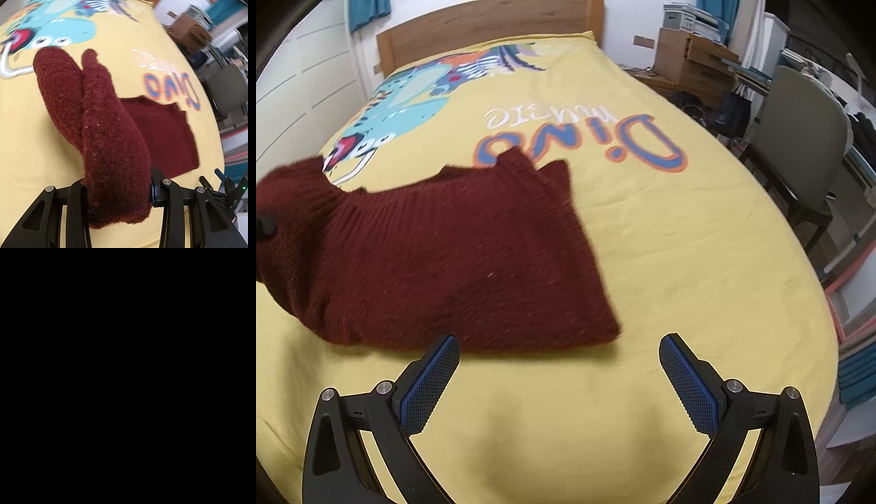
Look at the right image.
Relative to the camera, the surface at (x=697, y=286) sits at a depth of 0.207 meters.
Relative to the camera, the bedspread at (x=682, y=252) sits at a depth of 0.227 meters.
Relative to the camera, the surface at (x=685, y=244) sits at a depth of 0.233 meters.
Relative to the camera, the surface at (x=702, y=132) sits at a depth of 0.432 meters.
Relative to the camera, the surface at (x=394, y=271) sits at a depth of 0.197 meters.
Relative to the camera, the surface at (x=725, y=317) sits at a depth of 0.189 meters.
